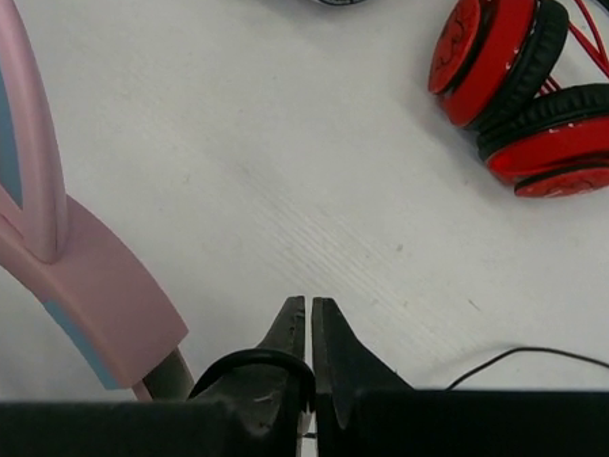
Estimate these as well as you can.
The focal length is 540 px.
Looking at this photo, what's the depth of the point at (235, 342)? ~33.5 centimetres
Looking at this photo, what's the depth of the point at (198, 105)? ~34.1 centimetres
Looking at this photo, what's the depth of the point at (308, 3)? ~35.1 centimetres
Looking at this photo, what's the depth of the point at (258, 384)? ~8.0 centimetres
